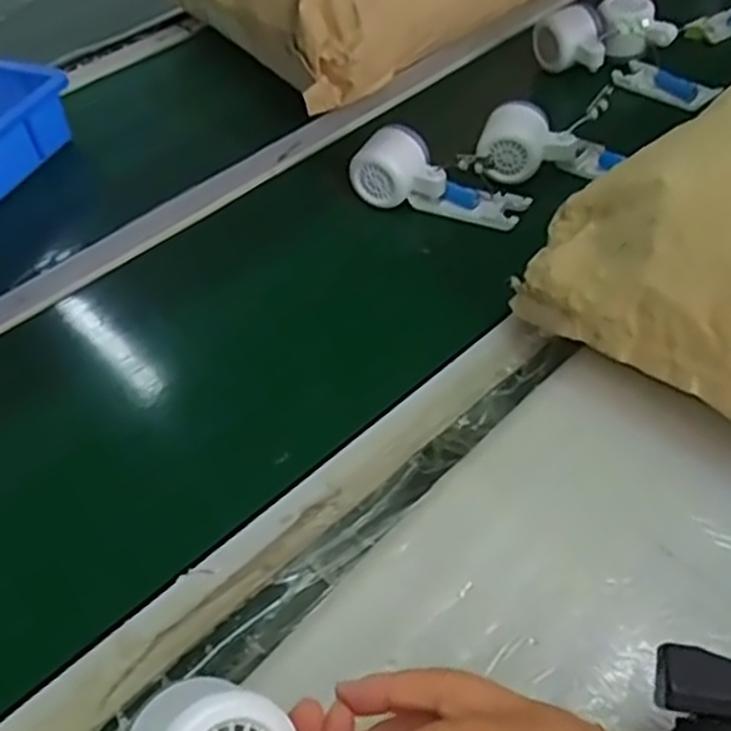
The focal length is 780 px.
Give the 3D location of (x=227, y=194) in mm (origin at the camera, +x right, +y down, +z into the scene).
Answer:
(-137, -169, 772)

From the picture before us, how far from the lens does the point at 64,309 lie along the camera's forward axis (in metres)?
0.846

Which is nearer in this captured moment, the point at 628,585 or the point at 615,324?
the point at 628,585

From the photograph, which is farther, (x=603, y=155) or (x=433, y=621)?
(x=603, y=155)

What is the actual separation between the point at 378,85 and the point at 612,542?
540 mm

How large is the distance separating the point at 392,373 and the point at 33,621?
441 millimetres

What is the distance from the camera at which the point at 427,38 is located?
2.729 ft

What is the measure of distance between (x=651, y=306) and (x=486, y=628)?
0.210 metres

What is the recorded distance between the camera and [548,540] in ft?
1.476

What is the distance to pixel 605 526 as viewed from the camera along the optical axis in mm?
457

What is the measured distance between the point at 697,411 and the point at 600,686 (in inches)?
7.36

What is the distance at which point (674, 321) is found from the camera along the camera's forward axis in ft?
1.497

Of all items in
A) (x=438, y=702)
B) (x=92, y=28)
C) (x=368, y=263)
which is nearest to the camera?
(x=438, y=702)

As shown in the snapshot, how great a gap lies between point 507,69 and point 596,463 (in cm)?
54.7

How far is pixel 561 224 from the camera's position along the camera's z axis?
537mm

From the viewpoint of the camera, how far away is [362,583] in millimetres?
443

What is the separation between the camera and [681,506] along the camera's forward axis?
18.18 inches

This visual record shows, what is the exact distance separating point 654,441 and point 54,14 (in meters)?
1.024

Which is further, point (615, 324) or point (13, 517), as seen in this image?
point (13, 517)

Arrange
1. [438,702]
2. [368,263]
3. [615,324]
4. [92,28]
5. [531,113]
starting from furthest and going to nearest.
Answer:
1. [92,28]
2. [368,263]
3. [531,113]
4. [615,324]
5. [438,702]

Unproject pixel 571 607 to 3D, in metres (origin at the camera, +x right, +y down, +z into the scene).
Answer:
(0.113, 0.132, 0.426)

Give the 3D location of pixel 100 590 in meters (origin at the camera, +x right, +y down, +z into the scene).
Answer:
(-0.276, 0.234, 0.813)

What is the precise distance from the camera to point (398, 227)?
70.8 cm
